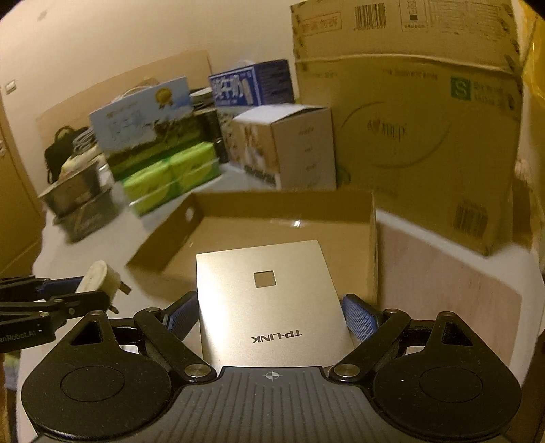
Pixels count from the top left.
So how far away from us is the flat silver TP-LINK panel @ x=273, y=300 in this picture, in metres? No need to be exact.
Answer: ~0.13 m
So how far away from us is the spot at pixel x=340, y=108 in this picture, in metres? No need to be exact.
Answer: ~0.39 m
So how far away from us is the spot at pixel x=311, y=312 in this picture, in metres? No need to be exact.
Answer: ~0.13 m
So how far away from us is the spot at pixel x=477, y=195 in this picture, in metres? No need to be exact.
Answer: ~0.27 m
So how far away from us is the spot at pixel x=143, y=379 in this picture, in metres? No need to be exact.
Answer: ~0.05 m
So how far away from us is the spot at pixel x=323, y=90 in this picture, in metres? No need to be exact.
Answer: ~0.40 m
